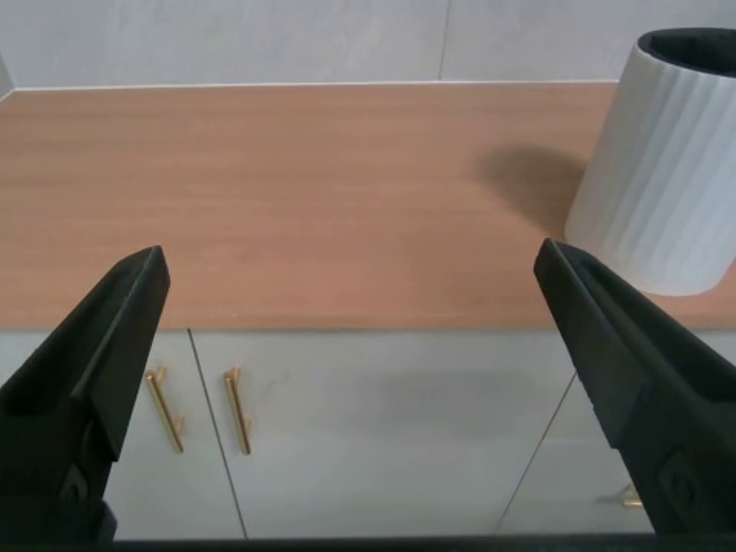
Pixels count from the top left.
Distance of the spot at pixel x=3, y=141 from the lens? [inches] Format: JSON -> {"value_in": 27.2}
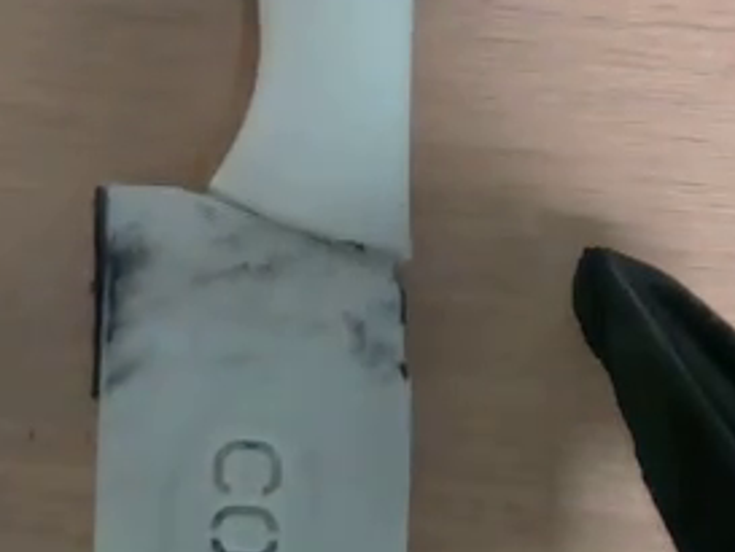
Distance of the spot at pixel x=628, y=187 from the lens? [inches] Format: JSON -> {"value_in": 6.4}
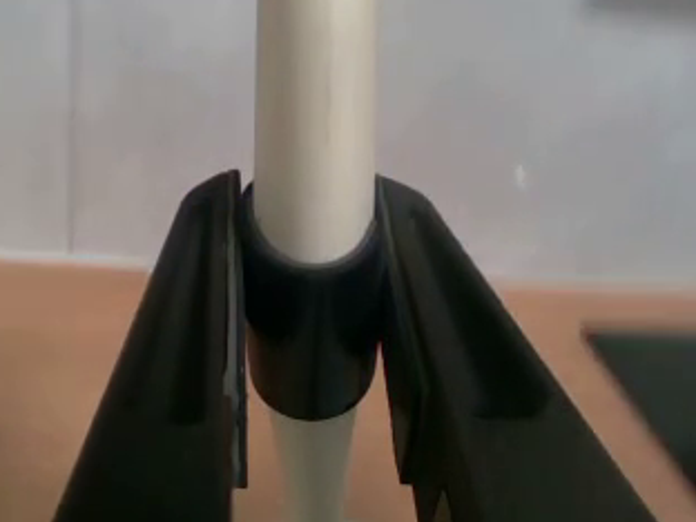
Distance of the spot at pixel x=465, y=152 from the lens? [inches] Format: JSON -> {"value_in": 28.6}
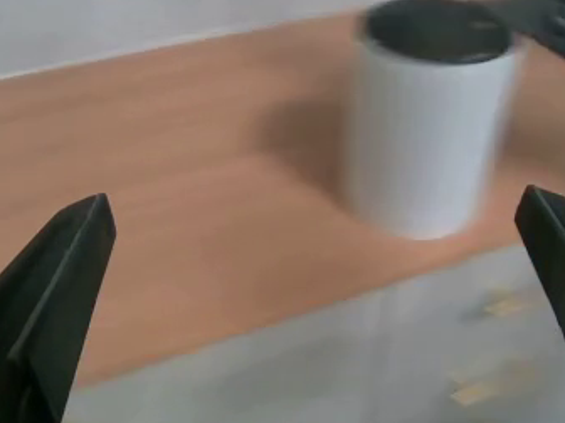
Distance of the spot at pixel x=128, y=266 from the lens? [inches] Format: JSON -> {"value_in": 21.8}
